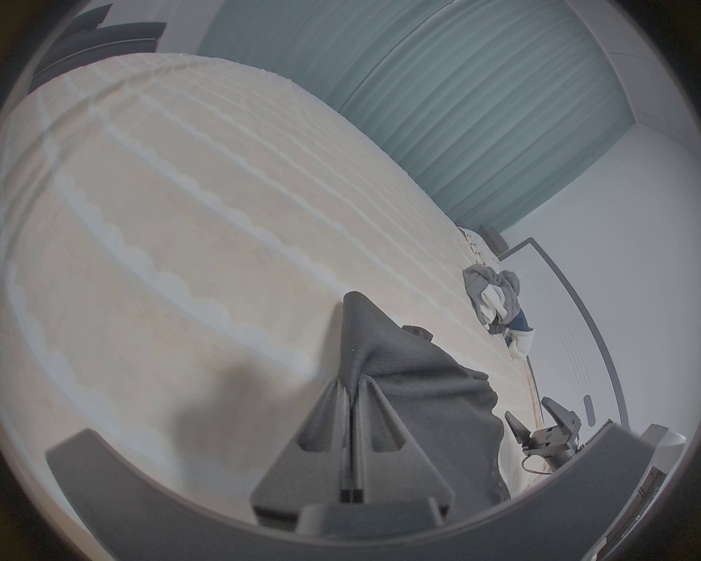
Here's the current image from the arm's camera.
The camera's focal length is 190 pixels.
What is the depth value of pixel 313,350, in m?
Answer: 0.126 m or so.
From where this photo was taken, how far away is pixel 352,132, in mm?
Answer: Close to 707 mm.
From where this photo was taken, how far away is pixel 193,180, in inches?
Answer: The depth is 4.8 in.
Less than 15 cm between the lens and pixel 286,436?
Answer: Yes
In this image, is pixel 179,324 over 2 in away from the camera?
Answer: Yes
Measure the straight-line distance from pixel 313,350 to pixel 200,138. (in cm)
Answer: Roughly 25.3 cm in a straight line.
